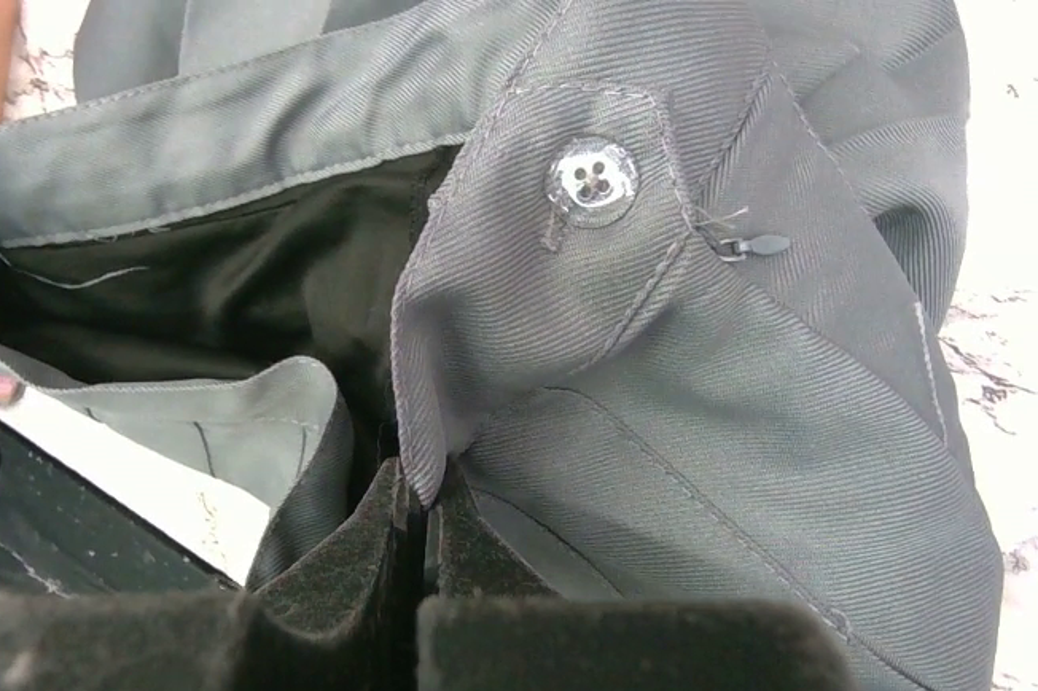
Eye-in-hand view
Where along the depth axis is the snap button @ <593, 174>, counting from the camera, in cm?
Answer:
The snap button @ <593, 174> sits about 11.4 cm away.
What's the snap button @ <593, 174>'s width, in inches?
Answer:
About 0.6 in, judging by the image.
